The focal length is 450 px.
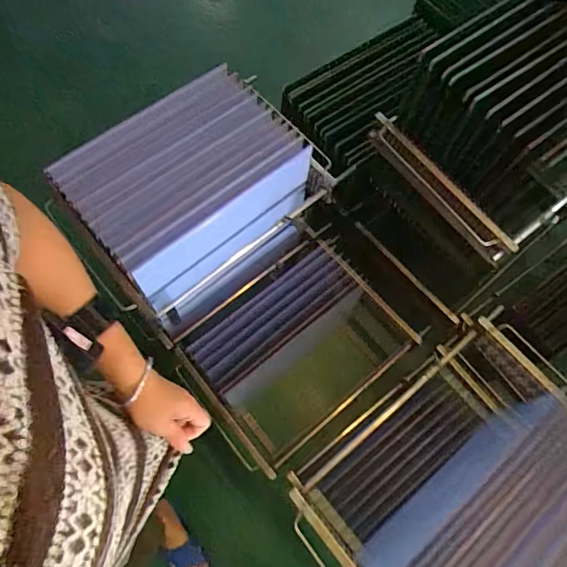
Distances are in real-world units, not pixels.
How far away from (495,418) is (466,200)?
0.542 m

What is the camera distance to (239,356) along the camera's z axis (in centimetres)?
114.8

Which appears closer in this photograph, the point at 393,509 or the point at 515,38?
the point at 515,38

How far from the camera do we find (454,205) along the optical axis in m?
0.952

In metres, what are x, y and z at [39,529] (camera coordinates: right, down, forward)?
(-0.127, 0.128, 0.234)

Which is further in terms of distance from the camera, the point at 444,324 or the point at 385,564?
the point at 444,324

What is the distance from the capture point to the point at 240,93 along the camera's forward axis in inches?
39.45

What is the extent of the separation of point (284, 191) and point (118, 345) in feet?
2.246

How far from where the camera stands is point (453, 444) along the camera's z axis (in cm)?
108.0

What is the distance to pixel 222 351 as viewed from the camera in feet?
3.768

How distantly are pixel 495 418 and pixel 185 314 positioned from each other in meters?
0.799

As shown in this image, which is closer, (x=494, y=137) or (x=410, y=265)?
(x=494, y=137)

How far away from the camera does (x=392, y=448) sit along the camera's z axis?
1.093m

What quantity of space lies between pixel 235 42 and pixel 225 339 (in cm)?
83.4

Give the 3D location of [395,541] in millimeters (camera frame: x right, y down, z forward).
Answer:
(238, 548, 959)

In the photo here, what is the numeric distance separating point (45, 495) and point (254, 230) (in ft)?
2.901

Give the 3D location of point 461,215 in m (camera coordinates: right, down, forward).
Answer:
(0.377, -0.144, 0.953)

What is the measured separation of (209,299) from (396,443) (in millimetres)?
589

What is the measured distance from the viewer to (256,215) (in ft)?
3.498

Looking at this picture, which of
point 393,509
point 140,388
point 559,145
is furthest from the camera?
point 393,509

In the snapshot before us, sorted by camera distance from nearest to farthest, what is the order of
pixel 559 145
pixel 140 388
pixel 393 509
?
pixel 140 388 → pixel 559 145 → pixel 393 509

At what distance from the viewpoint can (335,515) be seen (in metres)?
0.994

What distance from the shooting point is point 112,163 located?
0.931 m
